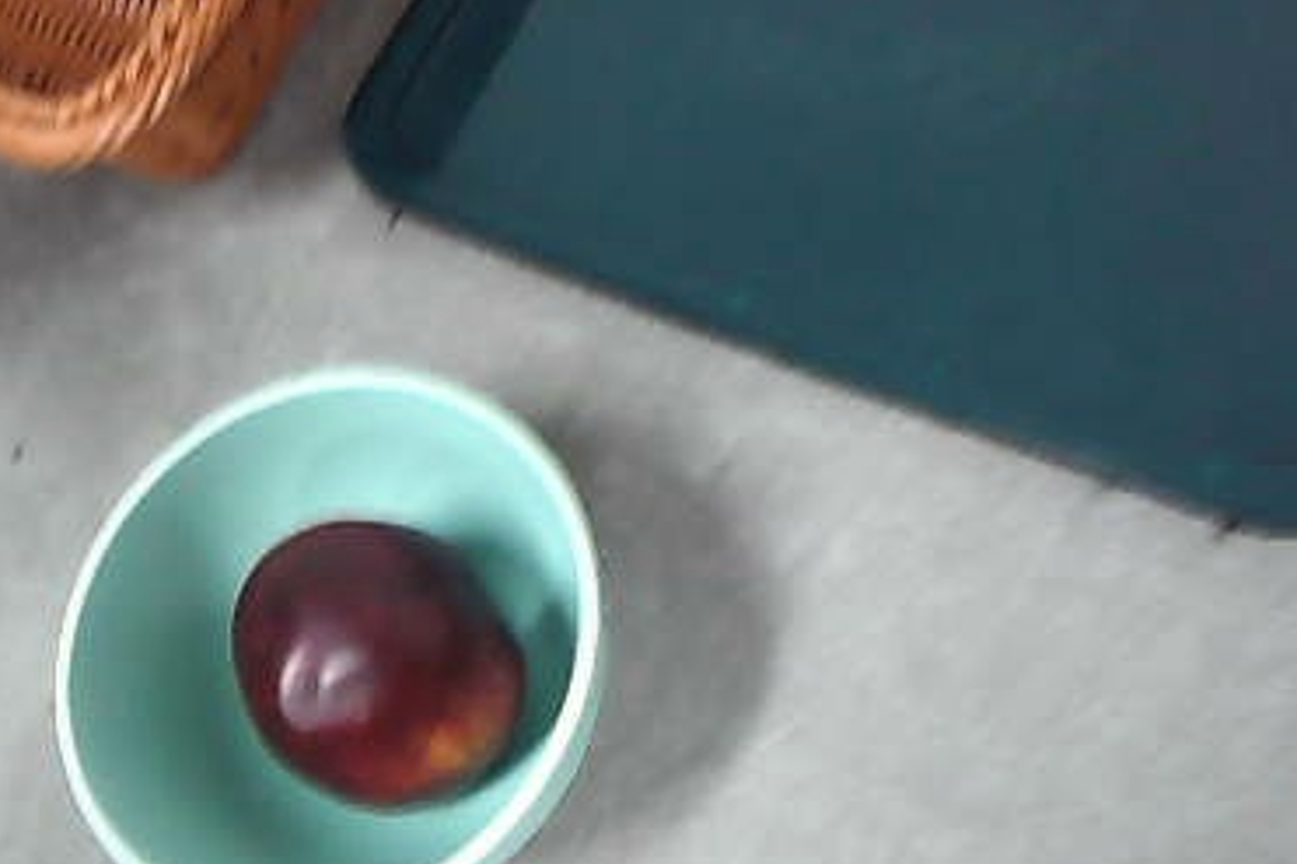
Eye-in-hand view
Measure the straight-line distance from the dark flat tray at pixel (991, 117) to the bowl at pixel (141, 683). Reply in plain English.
Looks like 23.2 centimeters.
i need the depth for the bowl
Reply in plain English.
Its depth is about 35.6 centimeters.
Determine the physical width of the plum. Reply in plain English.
roughly 5.3 centimeters
